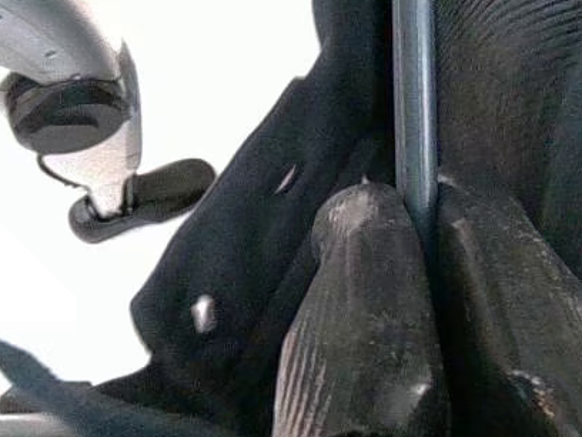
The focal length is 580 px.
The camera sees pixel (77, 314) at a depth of 716 mm.
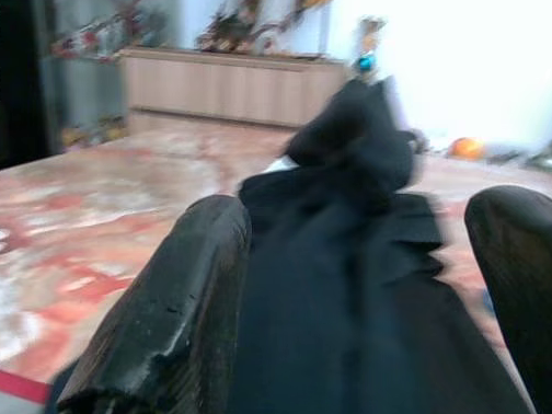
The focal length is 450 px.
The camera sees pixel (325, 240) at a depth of 334 mm.
